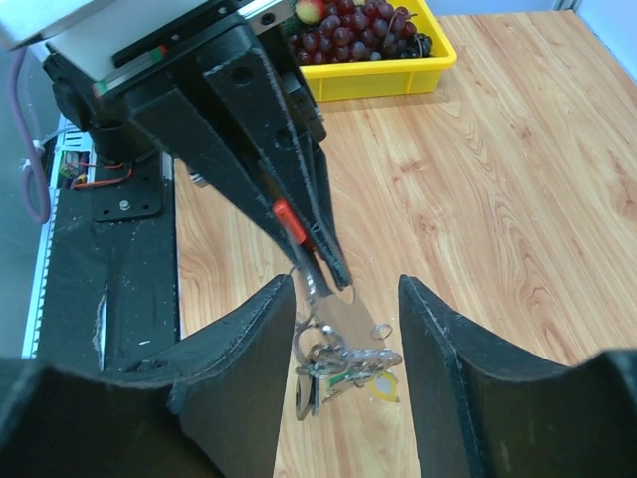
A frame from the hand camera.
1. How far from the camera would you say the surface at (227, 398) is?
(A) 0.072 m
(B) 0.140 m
(A) 0.072 m
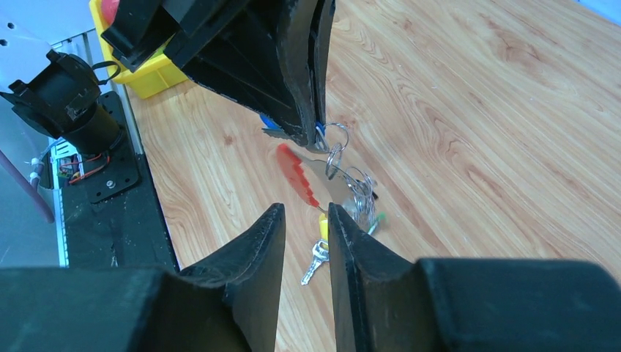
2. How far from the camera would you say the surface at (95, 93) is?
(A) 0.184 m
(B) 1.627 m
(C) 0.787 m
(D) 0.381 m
(D) 0.381 m
